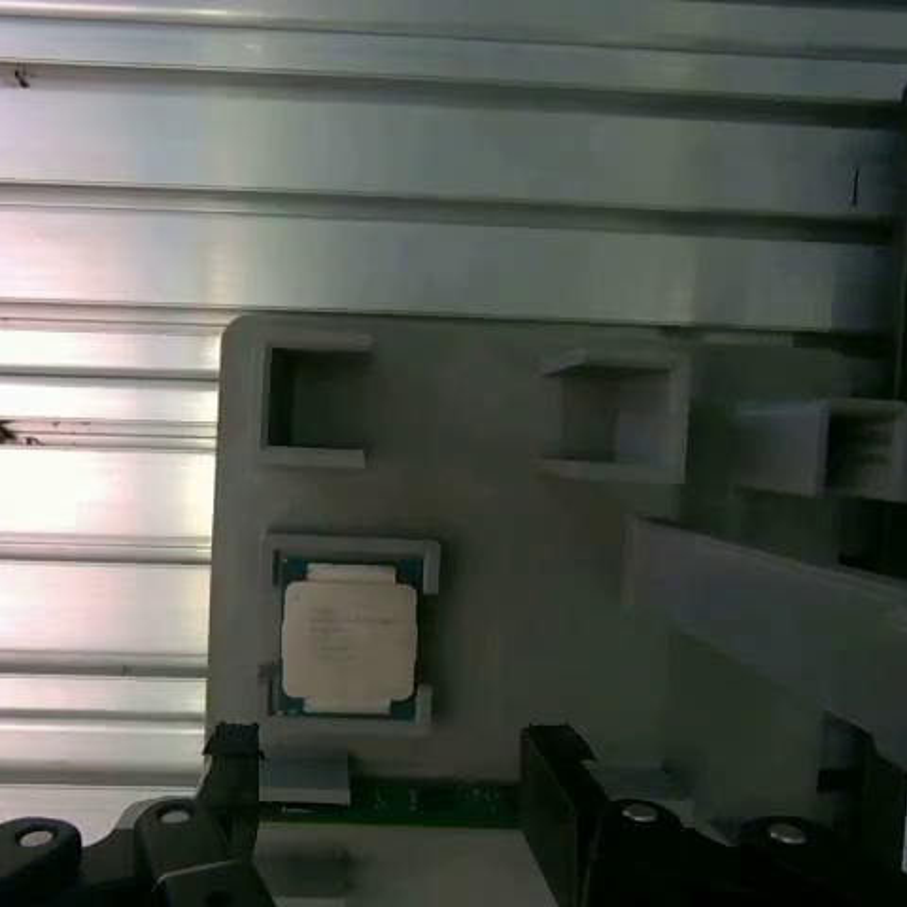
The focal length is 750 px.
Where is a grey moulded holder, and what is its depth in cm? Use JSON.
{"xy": [618, 401], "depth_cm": 25.1}
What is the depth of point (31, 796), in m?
0.261
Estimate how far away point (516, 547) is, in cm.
25.6
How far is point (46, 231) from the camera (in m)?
0.251
